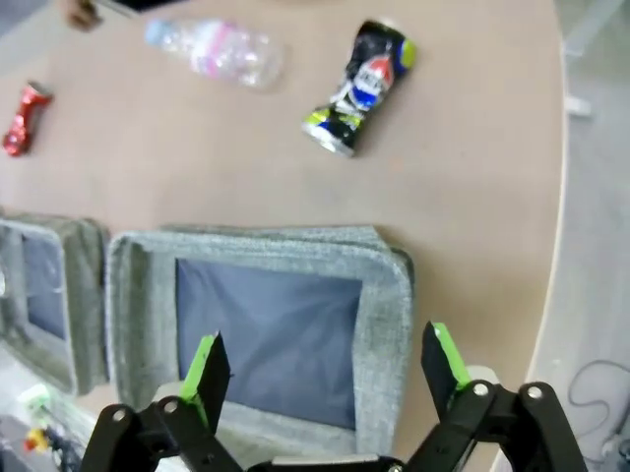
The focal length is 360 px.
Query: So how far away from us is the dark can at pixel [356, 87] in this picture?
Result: ~26.3 cm
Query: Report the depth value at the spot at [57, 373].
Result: ~40.7 cm
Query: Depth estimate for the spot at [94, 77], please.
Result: ~39.9 cm
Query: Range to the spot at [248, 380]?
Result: ~35.1 cm
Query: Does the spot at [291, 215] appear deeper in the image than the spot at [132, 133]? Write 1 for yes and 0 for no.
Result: 0
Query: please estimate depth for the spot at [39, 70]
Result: ~44.7 cm
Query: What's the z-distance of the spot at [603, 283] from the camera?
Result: ~90.2 cm
